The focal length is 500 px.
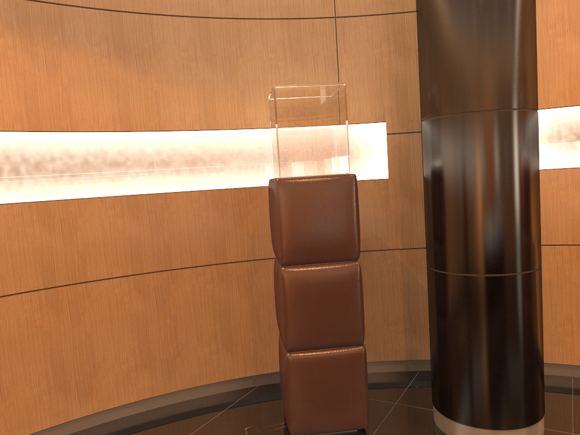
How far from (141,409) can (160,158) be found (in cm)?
168

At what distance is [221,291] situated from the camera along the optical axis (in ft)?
11.5

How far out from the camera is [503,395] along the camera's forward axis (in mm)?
2632

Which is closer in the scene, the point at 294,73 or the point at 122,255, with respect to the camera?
the point at 122,255

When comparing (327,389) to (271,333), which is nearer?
(327,389)

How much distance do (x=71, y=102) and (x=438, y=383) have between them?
2715 millimetres

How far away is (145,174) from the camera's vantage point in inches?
128

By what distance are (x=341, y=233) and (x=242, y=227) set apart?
3.16 feet

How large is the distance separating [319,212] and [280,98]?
656 millimetres

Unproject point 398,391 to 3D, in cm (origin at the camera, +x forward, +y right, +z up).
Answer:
(344, 74, -119)

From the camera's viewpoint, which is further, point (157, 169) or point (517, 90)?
point (157, 169)

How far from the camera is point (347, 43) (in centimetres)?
354

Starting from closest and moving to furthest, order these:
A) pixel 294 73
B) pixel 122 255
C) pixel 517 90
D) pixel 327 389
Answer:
pixel 517 90 < pixel 327 389 < pixel 122 255 < pixel 294 73

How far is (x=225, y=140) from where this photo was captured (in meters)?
3.45

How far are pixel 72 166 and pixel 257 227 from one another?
1.25m

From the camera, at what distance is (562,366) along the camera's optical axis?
3514 millimetres

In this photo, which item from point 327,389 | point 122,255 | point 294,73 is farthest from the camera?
point 294,73

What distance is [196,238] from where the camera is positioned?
11.2 ft

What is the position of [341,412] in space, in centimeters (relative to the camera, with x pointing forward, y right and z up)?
(284, 29, -110)

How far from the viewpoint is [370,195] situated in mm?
3622

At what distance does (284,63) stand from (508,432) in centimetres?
265

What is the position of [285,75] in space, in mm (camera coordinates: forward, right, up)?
(3512, -30, 992)

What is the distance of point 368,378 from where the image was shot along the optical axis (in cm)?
369
